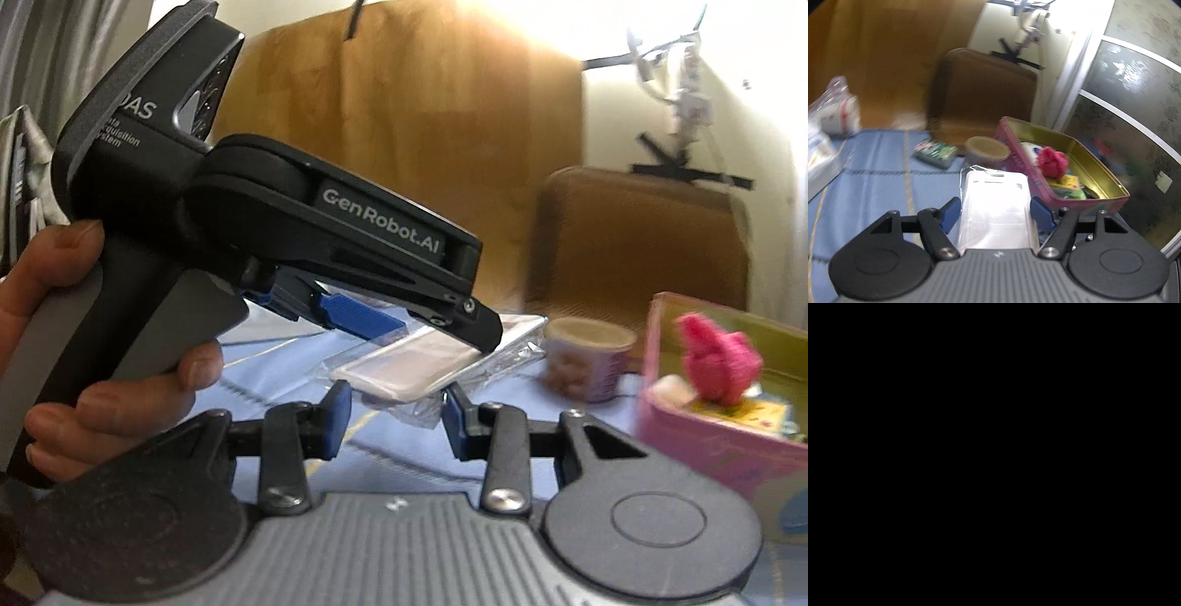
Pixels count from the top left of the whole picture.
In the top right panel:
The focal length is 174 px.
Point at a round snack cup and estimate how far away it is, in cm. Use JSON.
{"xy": [987, 149], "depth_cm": 34.2}
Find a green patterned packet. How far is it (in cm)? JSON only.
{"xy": [935, 151], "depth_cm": 33.1}
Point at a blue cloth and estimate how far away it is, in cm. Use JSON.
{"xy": [878, 181], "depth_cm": 23.8}
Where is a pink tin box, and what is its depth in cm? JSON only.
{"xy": [1083, 203], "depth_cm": 27.5}
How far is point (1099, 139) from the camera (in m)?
0.596
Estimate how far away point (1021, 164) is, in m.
0.342
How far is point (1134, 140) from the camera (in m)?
0.477
